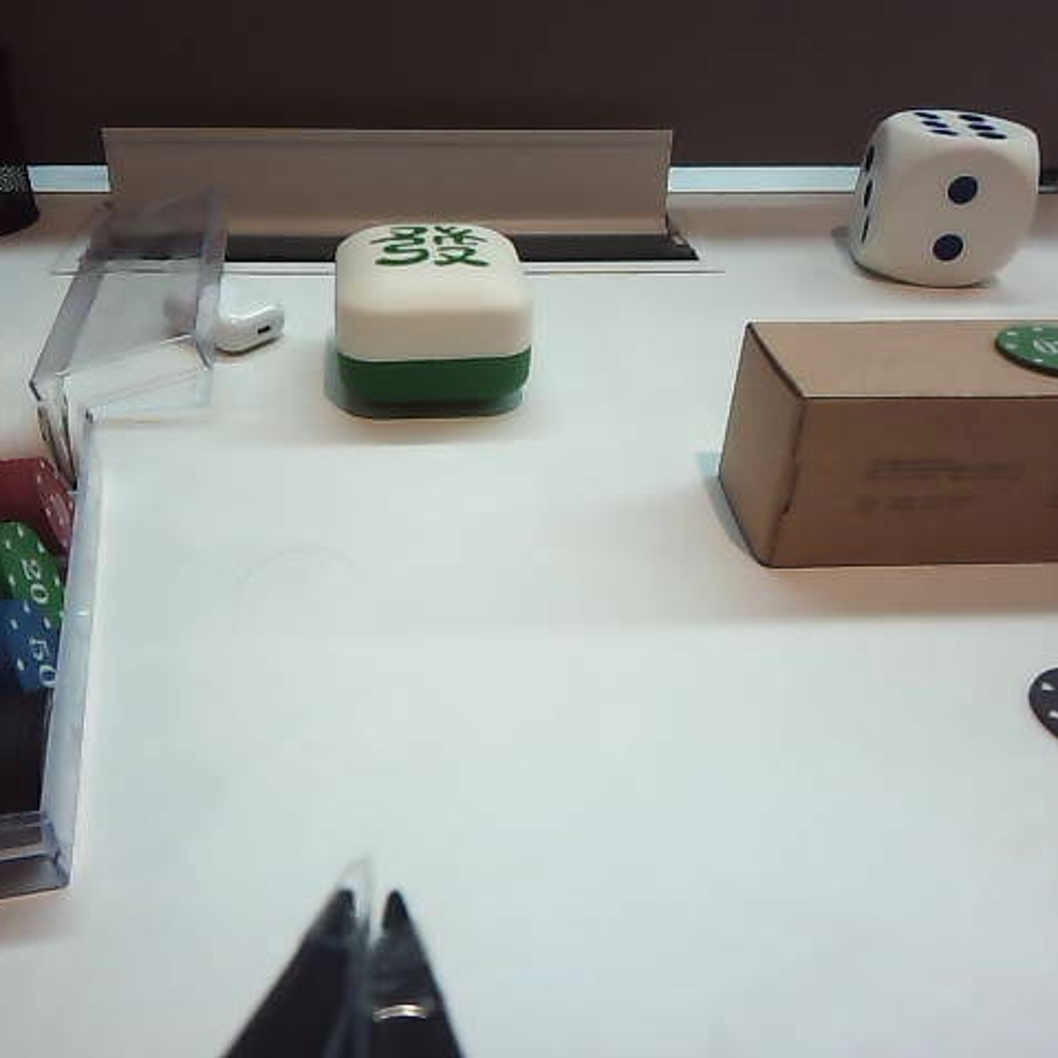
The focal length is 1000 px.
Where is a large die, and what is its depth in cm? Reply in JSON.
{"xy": [951, 177], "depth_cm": 55.4}
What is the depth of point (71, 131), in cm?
67.3
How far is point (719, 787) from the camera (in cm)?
27.8
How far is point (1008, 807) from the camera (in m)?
0.273
